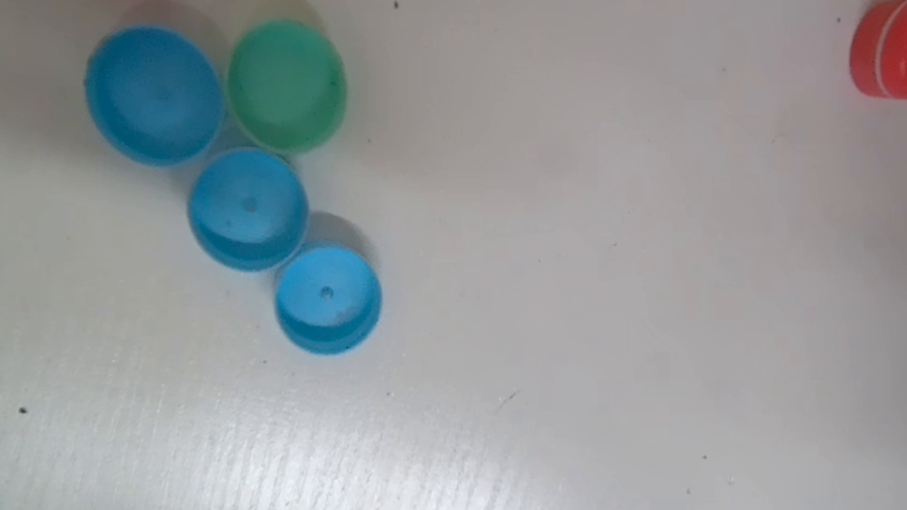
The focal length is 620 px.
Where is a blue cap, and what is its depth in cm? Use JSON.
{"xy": [152, 86], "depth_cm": 13.0}
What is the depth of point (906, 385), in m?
0.234
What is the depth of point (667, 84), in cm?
16.9
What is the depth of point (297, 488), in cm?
17.1
